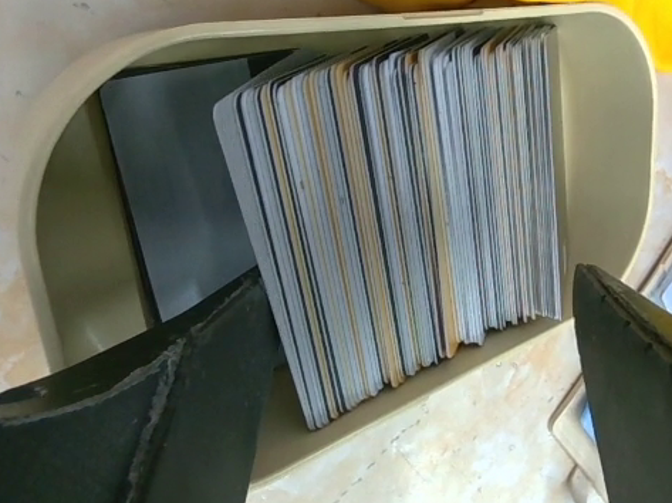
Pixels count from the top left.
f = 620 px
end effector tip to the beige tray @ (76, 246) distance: 3.1 inches
